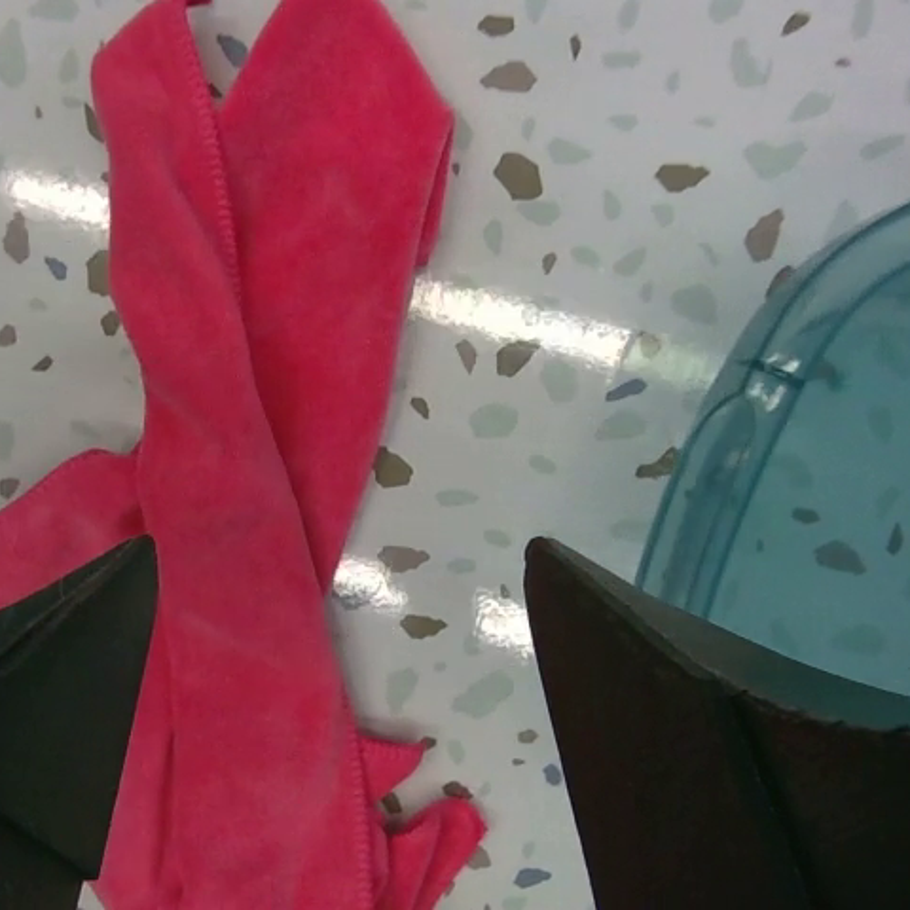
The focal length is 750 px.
the pink towel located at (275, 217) side relative to gripper (left/right)	Left
the pink towel along-axis distance ahead of gripper	18.3 cm
